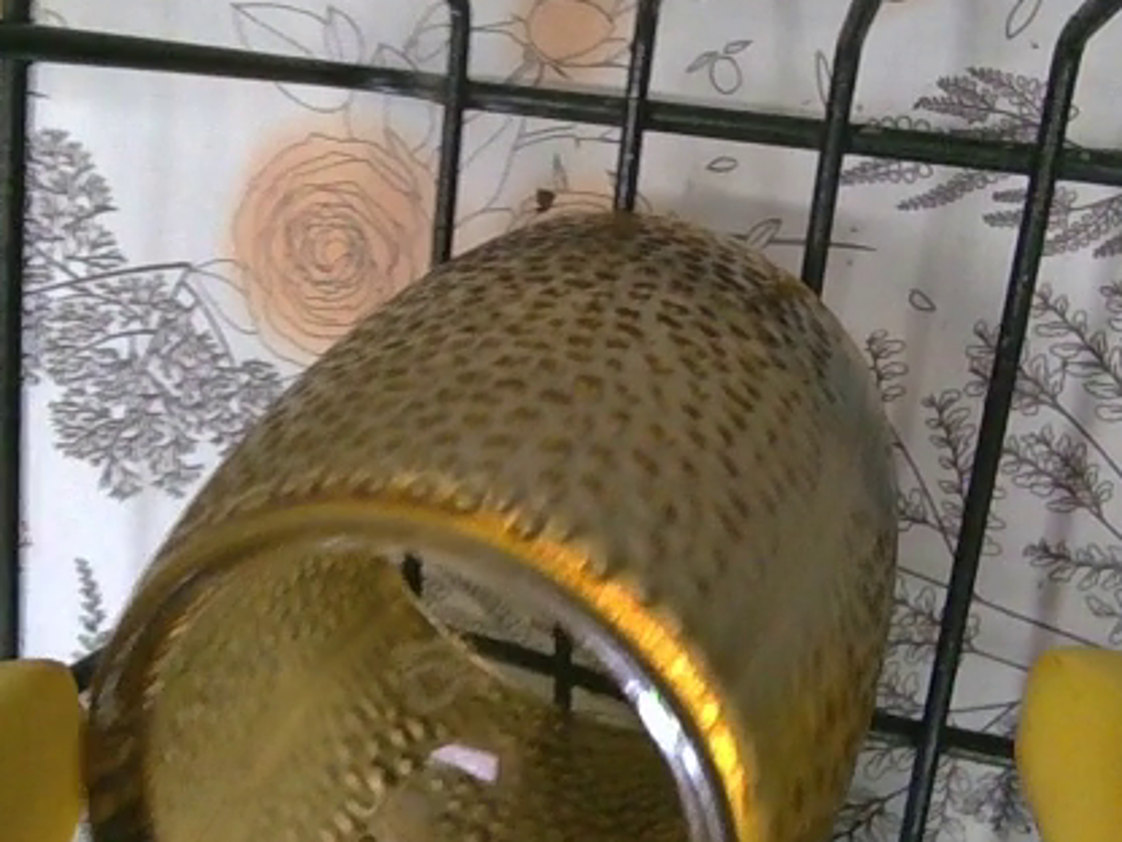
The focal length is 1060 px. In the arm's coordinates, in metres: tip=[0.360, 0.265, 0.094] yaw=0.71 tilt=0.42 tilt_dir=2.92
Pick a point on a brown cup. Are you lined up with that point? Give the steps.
Brown cup: pixel (559, 578)
Going straight down, the gripper lands at: (674, 471)
Error right in the picture ≈ 0.004 m
Error up in the picture ≈ 0.017 m (as if seen from straight overhead; perspective puts the point's pixel below the landing spot)
Picture right, in the arm's axes = (cos(yaw), sin(yaw)) = (cos(0.71), sin(0.71)) = (0.758, 0.652)
Picture up, in the arm's axes = (-sin(yaw), cos(yaw)) = (-0.652, 0.758)
Move = error right × picture right + error up × picture up = 0.004 × (0.758, 0.652) + 0.017 × (-0.652, 0.758) = (-0.008, 0.015) m
New position = tip + move = (0.360, 0.265) + (-0.008, 0.015) = (0.352, 0.280) m
Distance to move = √((-0.008)² + 0.015²) = 0.017 m
Lined up (within 0.02 m)? 0.017 < 0.02, so yes
